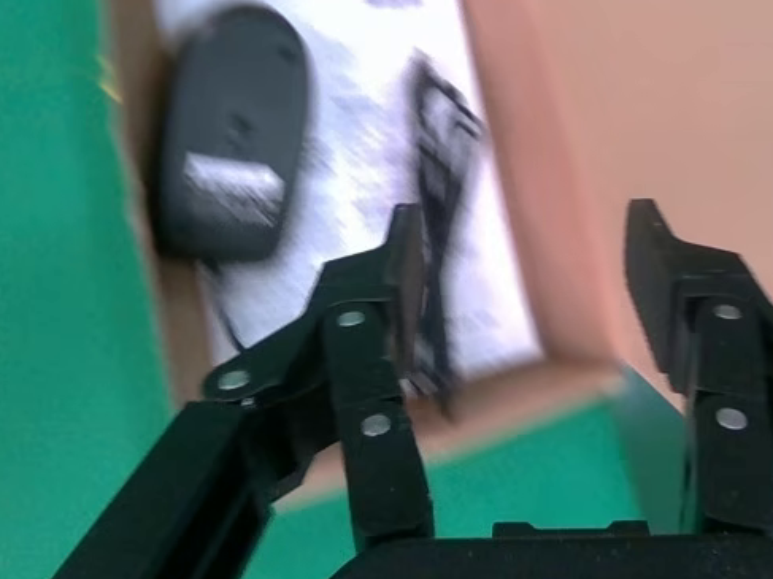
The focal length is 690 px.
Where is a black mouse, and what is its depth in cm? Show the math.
Position in the image: (234, 127)
Endpoints: (211, 258), (256, 5)
Apparent size = sqrt((256 - 211)**2 + (258 - 5)**2) = 257 px
Actual size ~ 11.0 cm
Depth = focal length * actual size / apparent size = 690 * 11.0 / 257 = 29.5 cm
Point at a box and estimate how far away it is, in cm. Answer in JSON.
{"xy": [678, 86], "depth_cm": 37.0}
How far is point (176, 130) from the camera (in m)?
0.268
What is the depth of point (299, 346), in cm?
11.0
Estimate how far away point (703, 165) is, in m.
0.368
